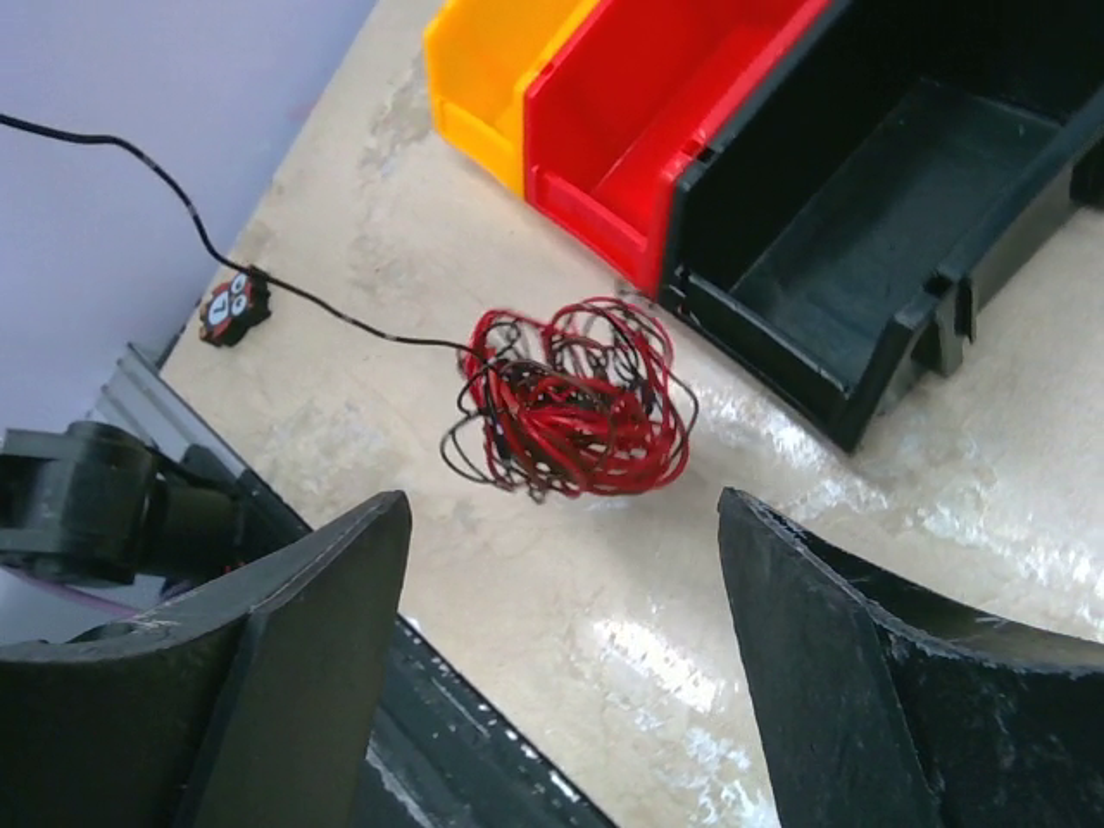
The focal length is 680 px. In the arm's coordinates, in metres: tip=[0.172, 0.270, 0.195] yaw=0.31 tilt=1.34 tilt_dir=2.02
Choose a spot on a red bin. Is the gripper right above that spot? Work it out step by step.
Red bin: pixel (658, 119)
Going straight down, the gripper lands at: (780, 613)
Offset right in the picture ≈ -0.029 m
Offset up in the picture ≈ 0.286 m
Picture right, in the arm's axes = (cos(yaw), sin(yaw)) = (cos(0.31), sin(0.31)) = (0.952, 0.305)
Picture up, in the arm's axes = (-sin(yaw), cos(yaw)) = (-0.305, 0.952)
Move = offset right × picture right + offset up × picture up = -0.029 × (0.952, 0.305) + 0.286 × (-0.305, 0.952) = (-0.115, 0.263) m
Goal = tip + move = (0.172, 0.270) + (-0.115, 0.263) = (0.057, 0.533) m
Distance to move = √((-0.115)² + 0.263²) = 0.287 m
Lined up (within 0.02 m)? 0.287 ≥ 0.02, so no
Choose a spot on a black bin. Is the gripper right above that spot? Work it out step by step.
Black bin: pixel (863, 259)
Going straight down, the gripper lands at: (780, 613)
Offset right in the picture ≈ 0.062 m
Offset up in the picture ≈ 0.154 m
Picture right, in the arm's axes = (cos(yaw), sin(yaw)) = (cos(0.31), sin(0.31)) = (0.952, 0.305)
Picture up, in the arm's axes = (-sin(yaw), cos(yaw)) = (-0.305, 0.952)
Move = offset right × picture right + offset up × picture up = 0.062 × (0.952, 0.305) + 0.154 × (-0.305, 0.952) = (0.012, 0.166) m
Goal = tip + move = (0.172, 0.270) + (0.012, 0.166) = (0.184, 0.436) m
Distance to move = √(0.012² + 0.166²) = 0.166 m
Lined up (within 0.02 m)? 0.166 ≥ 0.02, so no
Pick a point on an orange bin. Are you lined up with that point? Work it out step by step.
Orange bin: pixel (501, 61)
Going straight down, the gripper lands at: (780, 613)
Offset right in the picture ≈ -0.124 m
Offset up in the picture ≈ 0.364 m
Picture right, in the arm's axes = (cos(yaw), sin(yaw)) = (cos(0.31), sin(0.31)) = (0.952, 0.305)
Picture up, in the arm's axes = (-sin(yaw), cos(yaw)) = (-0.305, 0.952)
Move = offset right × picture right + offset up × picture up = -0.124 × (0.952, 0.305) + 0.364 × (-0.305, 0.952) = (-0.229, 0.309) m
Goal = tip + move = (0.172, 0.270) + (-0.229, 0.309) = (-0.057, 0.579) m
Distance to move = √((-0.229)² + 0.309²) = 0.385 m
Lined up (within 0.02 m)? 0.385 ≥ 0.02, so no
